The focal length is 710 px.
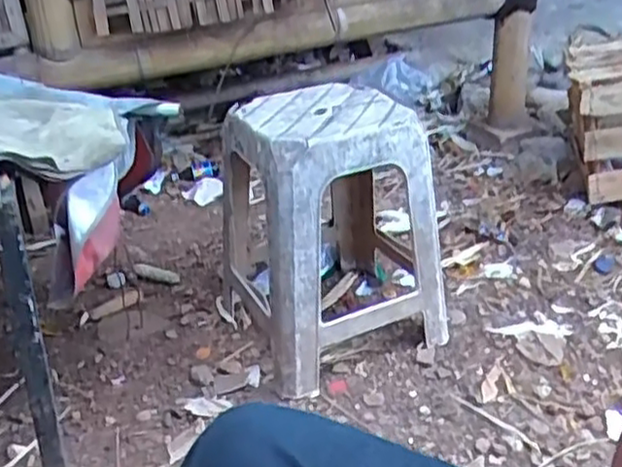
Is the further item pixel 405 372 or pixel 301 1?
pixel 301 1

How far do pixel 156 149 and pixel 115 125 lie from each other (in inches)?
10.11

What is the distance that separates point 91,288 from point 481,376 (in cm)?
86.5

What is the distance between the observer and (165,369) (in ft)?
4.598

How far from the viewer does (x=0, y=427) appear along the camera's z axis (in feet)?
4.133

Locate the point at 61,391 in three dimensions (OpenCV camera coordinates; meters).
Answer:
(-0.465, 0.295, 1.345)

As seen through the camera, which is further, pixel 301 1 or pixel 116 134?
pixel 301 1

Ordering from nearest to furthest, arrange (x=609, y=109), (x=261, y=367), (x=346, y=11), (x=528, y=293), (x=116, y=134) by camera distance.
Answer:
1. (x=116, y=134)
2. (x=261, y=367)
3. (x=528, y=293)
4. (x=609, y=109)
5. (x=346, y=11)

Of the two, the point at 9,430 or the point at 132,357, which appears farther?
the point at 132,357

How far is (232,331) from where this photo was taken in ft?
4.941

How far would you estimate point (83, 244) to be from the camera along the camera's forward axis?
3.557 ft

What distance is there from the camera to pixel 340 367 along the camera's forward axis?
53.87 inches

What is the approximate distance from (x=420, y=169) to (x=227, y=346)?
21.33 inches

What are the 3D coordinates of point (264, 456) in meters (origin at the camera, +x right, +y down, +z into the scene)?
(-0.032, 0.154, 0.491)

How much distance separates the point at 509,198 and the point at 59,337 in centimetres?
125.4

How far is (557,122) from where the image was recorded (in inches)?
95.69

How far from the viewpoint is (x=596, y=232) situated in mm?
1805

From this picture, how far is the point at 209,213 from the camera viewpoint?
2045 millimetres

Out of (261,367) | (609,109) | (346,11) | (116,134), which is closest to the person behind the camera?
(116,134)

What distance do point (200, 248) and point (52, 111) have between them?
0.834 m

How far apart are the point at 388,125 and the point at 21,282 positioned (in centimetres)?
64.6

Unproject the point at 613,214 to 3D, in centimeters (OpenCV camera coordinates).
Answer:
(80.3, -5.0, 186.3)

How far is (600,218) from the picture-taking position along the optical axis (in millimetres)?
1855
